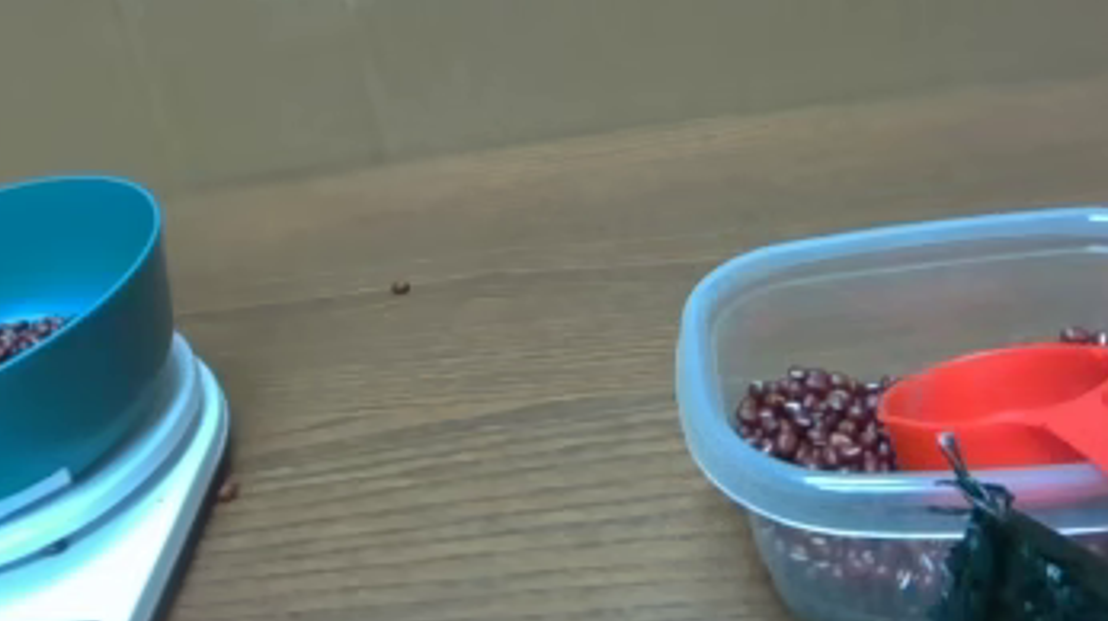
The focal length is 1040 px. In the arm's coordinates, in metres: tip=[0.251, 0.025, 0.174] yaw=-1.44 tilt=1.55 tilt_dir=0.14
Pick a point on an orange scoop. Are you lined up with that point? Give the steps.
Orange scoop: pixel (1019, 424)
Where the gripper would land, going straight down: below the image
Offset right in the image ≈ 0.118 m
Offset up in the image ≈ 0.136 m
Image right, in the arm's axes = (cos(yaw), sin(yaw)) = (cos(-1.44), sin(-1.44)) = (0.130, -0.991)
Image up, in the arm's axes = (-sin(yaw), cos(yaw)) = (0.991, 0.130)
Move = offset right × image right + offset up × image up = 0.118 × (0.130, -0.991) + 0.136 × (0.991, 0.130) = (0.150, -0.099) m
Goal = tip + move = (0.251, 0.025) + (0.150, -0.099) = (0.401, -0.074) m
Length of the move = √(0.150² + (-0.099)²) = 0.180 m
Lined up (within 0.02 m)? 0.180 ≥ 0.02, so no
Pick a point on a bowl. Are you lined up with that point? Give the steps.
Bowl: pixel (36, 248)
Where the gripper would land, going straight down: below the image
Offset right in the image ≈ -0.212 m
Offset up in the image ≈ 0.321 m
Image right, in the arm's axes = (cos(yaw), sin(yaw)) = (cos(-1.44), sin(-1.44)) = (0.130, -0.991)
Image up, in the arm's axes = (-sin(yaw), cos(yaw)) = (0.991, 0.130)
Move = offset right × image right + offset up × image up = -0.212 × (0.130, -0.991) + 0.321 × (0.991, 0.130) = (0.291, 0.252) m
Goal = tip + move = (0.251, 0.025) + (0.291, 0.252) = (0.542, 0.277) m
Length of the move = √(0.291² + 0.252²) = 0.385 m
Lined up (within 0.02 m)? 0.385 ≥ 0.02, so no
